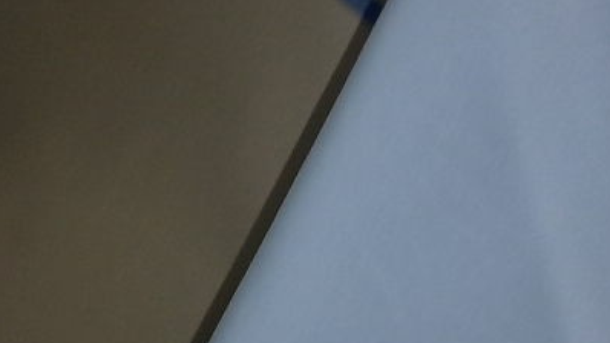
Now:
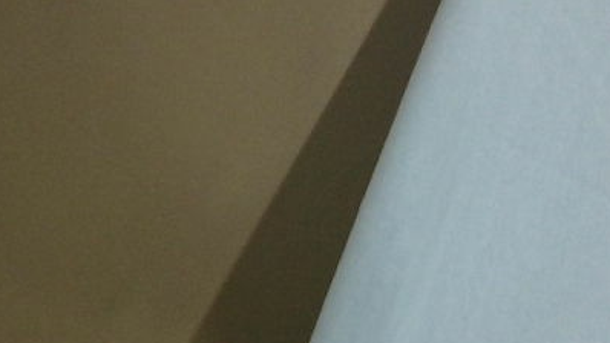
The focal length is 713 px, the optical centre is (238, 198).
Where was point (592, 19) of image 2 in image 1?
[361, 332]
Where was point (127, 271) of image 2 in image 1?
out of view
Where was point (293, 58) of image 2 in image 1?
out of view
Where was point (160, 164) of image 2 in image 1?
out of view
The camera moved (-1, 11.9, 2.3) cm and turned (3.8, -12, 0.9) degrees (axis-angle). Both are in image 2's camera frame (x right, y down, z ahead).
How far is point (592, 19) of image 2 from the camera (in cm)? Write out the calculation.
In image 1: (361, 332)
Lens distortion: small
Corrected for the turn = (361, 332) rotated by (-3.8, 12, -0.9) degrees = (529, 388)
Disparity in y = 388 - 19 = 369 px
Pixels from centre = 388 - 198 = 190 px
Depth = (focal length * move down - pixels from centre * move ahead) / disparity = (713 * 11.9 - 190 * 2.3) / 369 = (8484.7 - 437) / 369 = 8047.7 / 369 = 21.8 cm
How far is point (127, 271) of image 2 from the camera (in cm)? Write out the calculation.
In image 1: out of view, so can't triangulate
Estimated depth: about 19.2 cm
